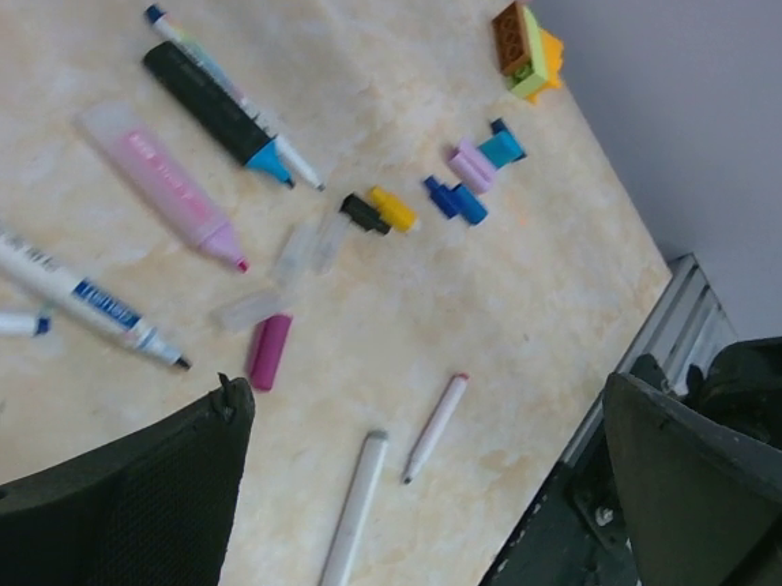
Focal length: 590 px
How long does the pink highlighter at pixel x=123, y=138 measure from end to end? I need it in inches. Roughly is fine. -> 4 inches
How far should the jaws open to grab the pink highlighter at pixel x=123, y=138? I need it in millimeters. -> 23 millimeters
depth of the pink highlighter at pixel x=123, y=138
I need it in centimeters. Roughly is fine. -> 28 centimeters
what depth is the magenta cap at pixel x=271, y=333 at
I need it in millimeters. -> 306 millimeters
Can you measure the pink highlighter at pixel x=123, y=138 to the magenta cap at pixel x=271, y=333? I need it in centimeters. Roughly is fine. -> 12 centimeters
